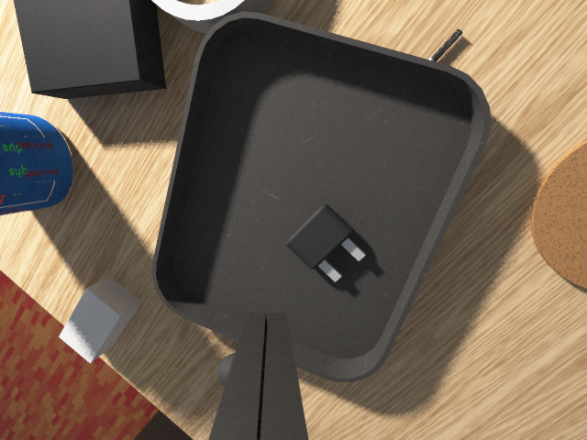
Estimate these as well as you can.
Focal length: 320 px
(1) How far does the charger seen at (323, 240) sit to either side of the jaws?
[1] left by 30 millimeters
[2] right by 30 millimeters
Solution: [2]
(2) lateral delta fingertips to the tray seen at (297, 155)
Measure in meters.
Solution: right by 0.014 meters
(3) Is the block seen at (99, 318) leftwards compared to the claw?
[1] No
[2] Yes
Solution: [2]
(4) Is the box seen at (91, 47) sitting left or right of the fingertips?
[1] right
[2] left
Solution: [2]
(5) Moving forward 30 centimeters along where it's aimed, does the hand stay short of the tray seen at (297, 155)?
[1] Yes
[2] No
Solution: [2]
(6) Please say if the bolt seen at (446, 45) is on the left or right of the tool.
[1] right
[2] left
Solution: [1]
